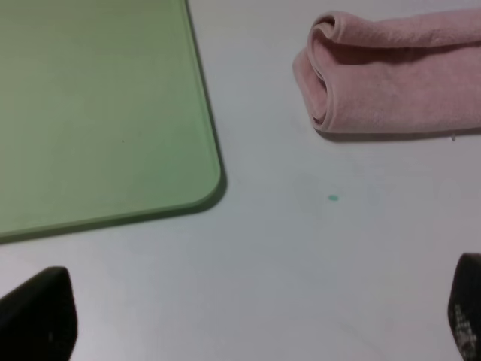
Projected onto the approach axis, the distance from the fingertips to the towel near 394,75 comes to 11.6in.
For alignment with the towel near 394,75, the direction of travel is right.
